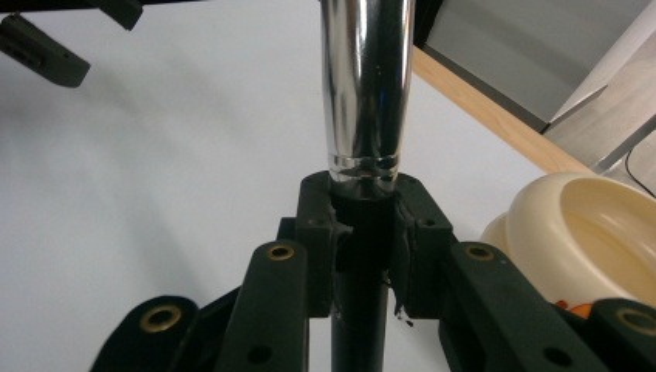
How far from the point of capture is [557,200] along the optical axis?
0.16 metres

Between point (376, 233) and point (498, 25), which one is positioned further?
point (498, 25)

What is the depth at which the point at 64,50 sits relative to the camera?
0.19 m

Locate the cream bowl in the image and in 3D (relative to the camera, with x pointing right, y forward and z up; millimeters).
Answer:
[588, 225], at (151, 193, -23)

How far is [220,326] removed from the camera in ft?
0.21

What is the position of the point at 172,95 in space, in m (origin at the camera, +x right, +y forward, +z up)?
(-0.145, 0.314, 0.084)

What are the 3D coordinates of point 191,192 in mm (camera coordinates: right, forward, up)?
(-101, 248, -5)

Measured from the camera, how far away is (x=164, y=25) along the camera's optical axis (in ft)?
1.28

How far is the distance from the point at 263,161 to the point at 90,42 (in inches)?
9.29

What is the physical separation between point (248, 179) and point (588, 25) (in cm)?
156.2

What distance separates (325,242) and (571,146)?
6.129ft

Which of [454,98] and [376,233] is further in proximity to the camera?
[454,98]

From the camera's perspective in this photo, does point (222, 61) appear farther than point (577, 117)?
No

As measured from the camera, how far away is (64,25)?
0.35 m

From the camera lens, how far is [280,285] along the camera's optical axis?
0.201 feet

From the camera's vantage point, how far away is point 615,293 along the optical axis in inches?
5.13

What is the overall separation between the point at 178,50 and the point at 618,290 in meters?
0.41

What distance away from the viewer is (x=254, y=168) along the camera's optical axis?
0.902 feet
